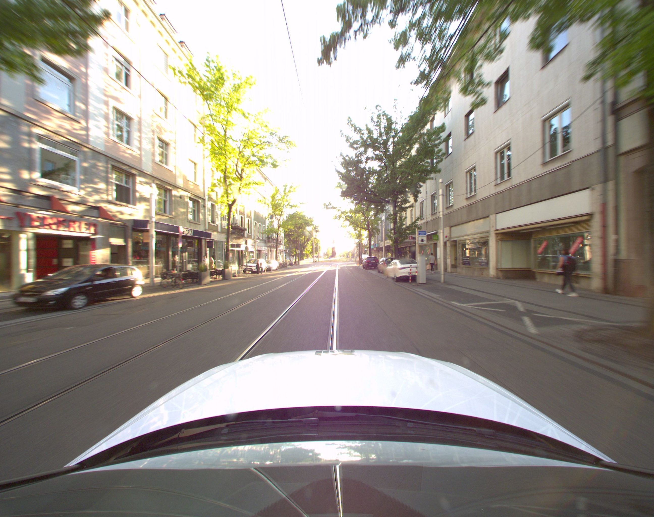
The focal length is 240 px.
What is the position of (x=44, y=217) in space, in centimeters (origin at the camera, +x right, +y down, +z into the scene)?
(-1343, -181, 1143)

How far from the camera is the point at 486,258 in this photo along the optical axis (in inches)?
658

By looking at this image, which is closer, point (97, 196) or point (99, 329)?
point (99, 329)

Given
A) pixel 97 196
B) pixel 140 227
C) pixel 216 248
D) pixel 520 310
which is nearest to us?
pixel 520 310

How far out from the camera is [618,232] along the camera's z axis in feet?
26.3

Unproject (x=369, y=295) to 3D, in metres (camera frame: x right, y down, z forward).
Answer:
(1.52, 1.54, 9.85)

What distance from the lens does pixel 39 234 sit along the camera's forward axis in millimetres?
12208

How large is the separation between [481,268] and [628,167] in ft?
29.1

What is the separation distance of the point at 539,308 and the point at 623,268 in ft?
12.1

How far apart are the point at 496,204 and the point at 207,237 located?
23.8m

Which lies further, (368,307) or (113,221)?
(113,221)

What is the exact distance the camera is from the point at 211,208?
27700 millimetres

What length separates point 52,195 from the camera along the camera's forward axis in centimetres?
1181

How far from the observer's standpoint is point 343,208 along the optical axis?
39.6 m

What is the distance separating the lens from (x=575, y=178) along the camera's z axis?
31.0 feet

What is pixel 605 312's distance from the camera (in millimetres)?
6239

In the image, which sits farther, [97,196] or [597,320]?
[97,196]

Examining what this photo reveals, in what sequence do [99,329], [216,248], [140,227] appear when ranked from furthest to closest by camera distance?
[216,248] > [140,227] > [99,329]

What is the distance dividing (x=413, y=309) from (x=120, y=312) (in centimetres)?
892

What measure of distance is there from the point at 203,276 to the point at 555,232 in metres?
19.1

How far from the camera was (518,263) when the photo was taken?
14381 mm

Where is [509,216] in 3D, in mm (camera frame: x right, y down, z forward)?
(9577, -2150, 13151)

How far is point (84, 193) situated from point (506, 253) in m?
23.9
